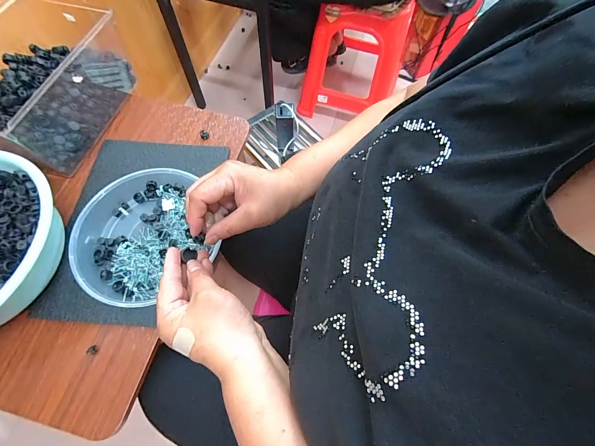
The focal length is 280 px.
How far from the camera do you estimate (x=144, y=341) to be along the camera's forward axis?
0.419 meters

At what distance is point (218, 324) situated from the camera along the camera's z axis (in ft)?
0.765

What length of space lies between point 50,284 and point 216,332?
405mm

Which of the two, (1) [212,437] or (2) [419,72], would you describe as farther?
(2) [419,72]

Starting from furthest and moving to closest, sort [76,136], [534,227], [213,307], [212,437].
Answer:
[76,136]
[212,437]
[213,307]
[534,227]

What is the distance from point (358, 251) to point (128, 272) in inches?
15.72

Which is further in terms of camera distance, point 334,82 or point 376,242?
point 334,82

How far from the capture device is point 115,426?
379mm

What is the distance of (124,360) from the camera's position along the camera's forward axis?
415 mm

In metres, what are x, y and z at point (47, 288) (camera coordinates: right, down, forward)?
(-0.402, 0.106, 0.455)

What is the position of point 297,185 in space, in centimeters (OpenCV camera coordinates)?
(0.0, -4.1, 31.2)

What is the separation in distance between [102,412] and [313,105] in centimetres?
124.0

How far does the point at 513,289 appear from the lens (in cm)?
14.4

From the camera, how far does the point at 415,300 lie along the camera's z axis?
0.514ft

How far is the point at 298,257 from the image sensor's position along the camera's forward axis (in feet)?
1.777

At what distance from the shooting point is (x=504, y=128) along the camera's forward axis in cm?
18.6

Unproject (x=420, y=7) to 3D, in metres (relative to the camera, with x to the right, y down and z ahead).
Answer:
(0.613, -1.067, 1.404)

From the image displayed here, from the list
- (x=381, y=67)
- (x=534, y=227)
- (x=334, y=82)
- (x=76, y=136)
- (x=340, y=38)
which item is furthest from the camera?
(x=334, y=82)

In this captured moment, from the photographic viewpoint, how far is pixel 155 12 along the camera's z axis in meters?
1.115

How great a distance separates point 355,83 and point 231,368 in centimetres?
153.4

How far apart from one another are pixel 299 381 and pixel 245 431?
0.204ft

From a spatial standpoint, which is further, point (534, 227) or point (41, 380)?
point (41, 380)

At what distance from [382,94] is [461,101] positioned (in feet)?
3.693
